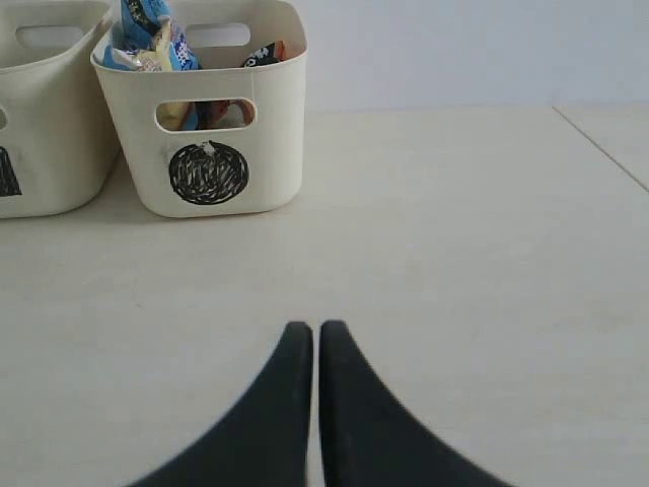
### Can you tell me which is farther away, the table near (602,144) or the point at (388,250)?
table near (602,144)

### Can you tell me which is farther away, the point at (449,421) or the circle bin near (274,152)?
circle bin near (274,152)

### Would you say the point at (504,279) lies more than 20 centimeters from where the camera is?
Yes

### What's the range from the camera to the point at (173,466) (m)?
0.062

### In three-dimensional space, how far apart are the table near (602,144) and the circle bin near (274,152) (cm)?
40.3

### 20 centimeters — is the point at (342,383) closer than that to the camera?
Yes

